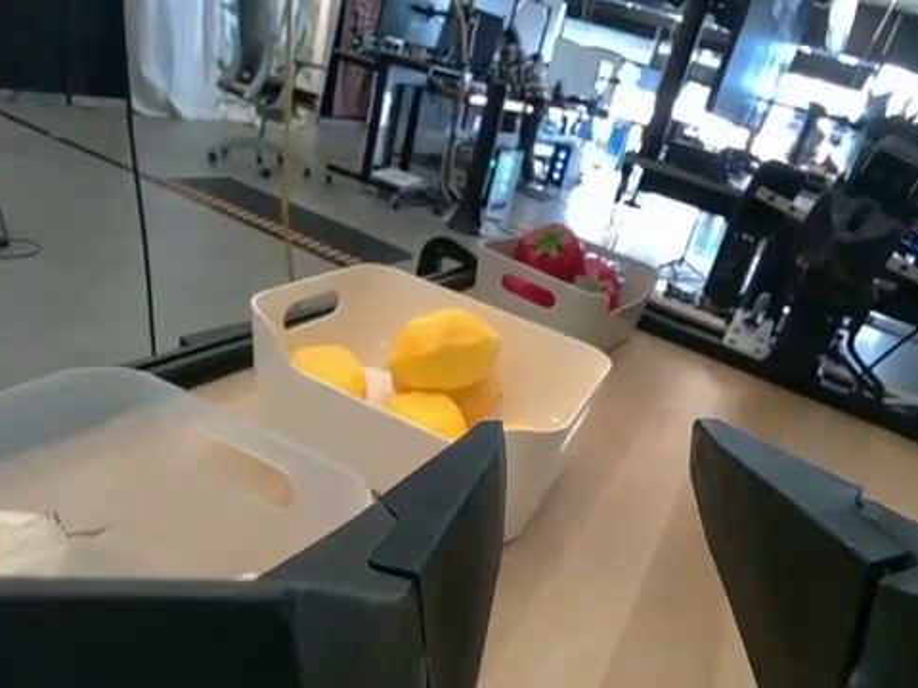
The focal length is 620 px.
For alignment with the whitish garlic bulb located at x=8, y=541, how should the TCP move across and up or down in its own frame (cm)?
23.4 left; 10.9 down
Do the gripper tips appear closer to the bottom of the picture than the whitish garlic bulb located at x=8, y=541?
no
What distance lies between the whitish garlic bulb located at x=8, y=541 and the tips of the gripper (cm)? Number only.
28.4
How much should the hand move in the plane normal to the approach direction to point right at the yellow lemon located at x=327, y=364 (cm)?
13.6 left; 7.8 down
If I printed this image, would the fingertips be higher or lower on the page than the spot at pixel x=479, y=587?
higher
